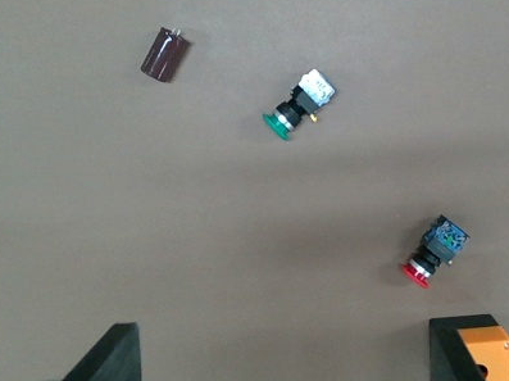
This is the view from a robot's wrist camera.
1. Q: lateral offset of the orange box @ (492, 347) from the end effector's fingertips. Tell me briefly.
Around 19.5 cm right.
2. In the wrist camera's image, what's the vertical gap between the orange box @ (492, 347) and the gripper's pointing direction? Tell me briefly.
18.2 cm down in the wrist view.
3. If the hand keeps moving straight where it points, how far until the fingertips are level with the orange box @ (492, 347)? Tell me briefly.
33.9 cm.
